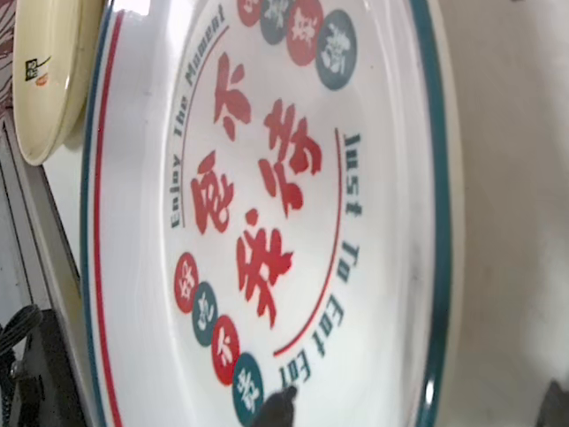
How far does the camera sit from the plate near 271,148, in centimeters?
Roughly 17 centimeters.
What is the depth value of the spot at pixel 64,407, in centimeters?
Roughly 34 centimeters.
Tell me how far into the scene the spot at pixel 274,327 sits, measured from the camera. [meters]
Roughly 0.17 meters.
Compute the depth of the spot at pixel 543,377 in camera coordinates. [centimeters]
Roughly 10 centimeters.
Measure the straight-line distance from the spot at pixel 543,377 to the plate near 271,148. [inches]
Roughly 4 inches.
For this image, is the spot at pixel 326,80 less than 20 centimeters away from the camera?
Yep.
